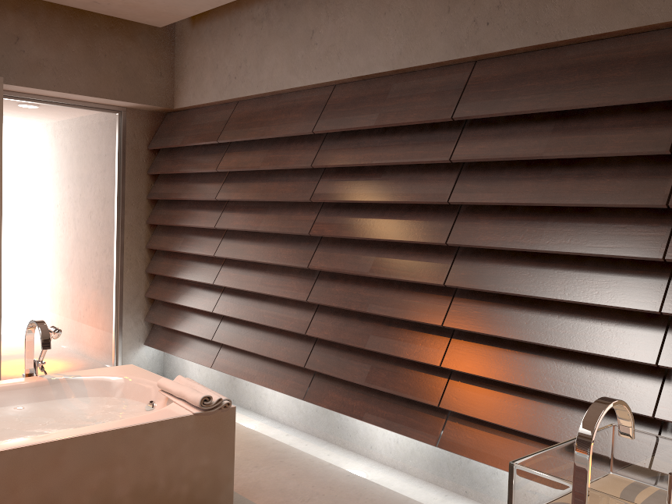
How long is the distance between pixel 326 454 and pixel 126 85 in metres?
2.91

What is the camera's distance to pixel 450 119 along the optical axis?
3144 millimetres

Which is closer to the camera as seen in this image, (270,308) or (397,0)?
(397,0)

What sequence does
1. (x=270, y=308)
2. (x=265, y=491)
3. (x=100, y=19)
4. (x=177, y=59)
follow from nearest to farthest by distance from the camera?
1. (x=265, y=491)
2. (x=270, y=308)
3. (x=100, y=19)
4. (x=177, y=59)

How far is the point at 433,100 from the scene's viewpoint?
3281 mm

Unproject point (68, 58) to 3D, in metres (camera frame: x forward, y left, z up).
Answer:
(4.63, 1.78, 1.28)

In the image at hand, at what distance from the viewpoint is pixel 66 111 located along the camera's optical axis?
4926 millimetres

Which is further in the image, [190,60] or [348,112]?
[190,60]

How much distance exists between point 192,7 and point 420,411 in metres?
2.78

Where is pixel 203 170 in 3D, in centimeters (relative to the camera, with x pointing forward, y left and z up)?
(471, 90, 55)

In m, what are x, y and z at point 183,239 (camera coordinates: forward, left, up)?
(5.01, 1.10, 0.09)

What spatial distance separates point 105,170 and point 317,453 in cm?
269

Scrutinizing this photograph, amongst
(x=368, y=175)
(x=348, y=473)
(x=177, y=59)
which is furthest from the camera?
(x=177, y=59)

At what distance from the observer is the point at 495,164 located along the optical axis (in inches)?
121

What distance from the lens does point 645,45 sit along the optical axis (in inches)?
102

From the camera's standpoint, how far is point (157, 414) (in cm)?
254

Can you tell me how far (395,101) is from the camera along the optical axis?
3.48 meters

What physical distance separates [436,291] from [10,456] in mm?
1938

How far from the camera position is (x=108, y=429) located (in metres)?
2.36

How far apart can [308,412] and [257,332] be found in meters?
0.59

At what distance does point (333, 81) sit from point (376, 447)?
2.03 m

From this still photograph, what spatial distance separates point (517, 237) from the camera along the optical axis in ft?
9.53

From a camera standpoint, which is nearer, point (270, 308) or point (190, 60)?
point (270, 308)
